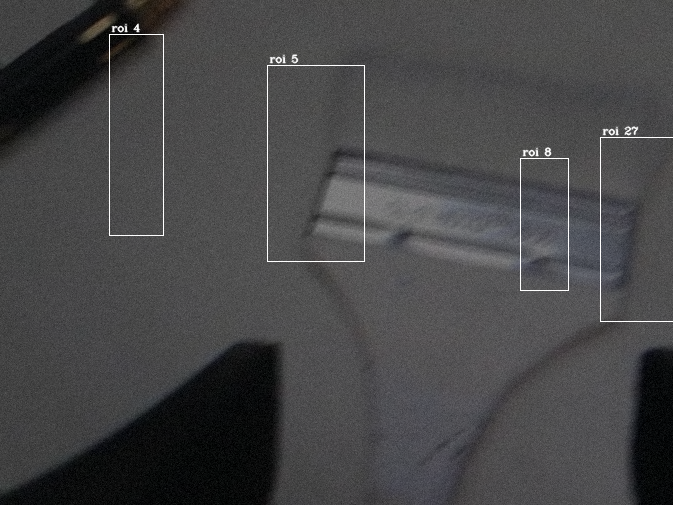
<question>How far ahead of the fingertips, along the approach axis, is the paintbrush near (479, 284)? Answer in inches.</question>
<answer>4.2</answer>
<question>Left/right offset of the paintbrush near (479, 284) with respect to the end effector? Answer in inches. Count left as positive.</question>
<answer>-0.3</answer>
